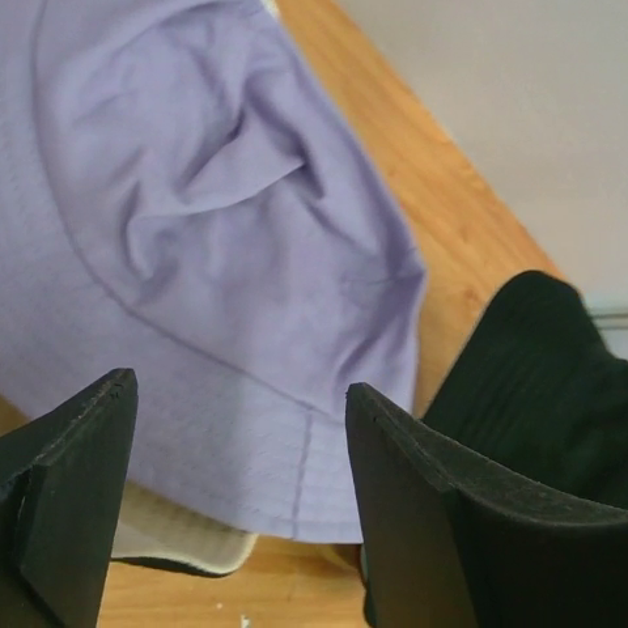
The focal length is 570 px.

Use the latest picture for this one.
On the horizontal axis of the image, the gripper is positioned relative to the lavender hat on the right.
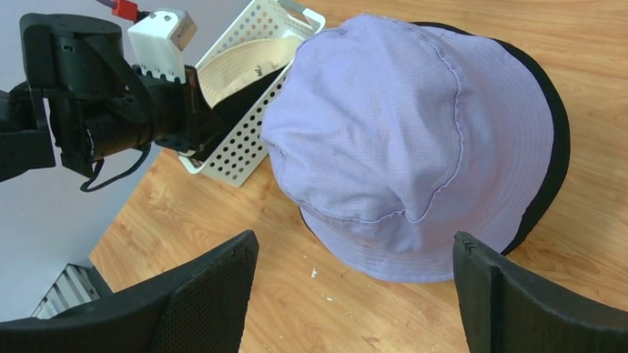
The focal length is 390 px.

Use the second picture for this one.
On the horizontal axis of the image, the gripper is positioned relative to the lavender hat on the left.
